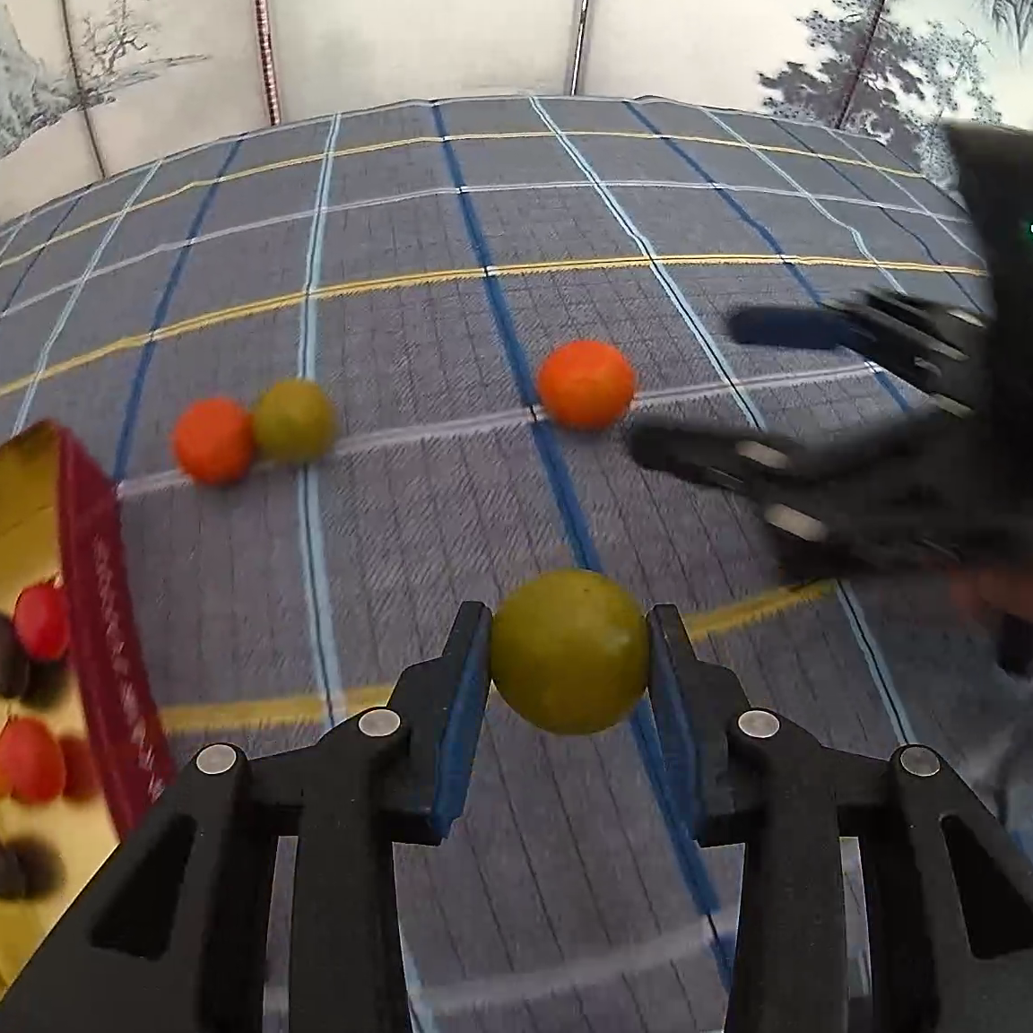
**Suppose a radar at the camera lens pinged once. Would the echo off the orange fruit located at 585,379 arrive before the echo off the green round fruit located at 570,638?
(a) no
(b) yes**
(a) no

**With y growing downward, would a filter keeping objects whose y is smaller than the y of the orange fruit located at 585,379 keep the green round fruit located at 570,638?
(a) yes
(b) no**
(b) no

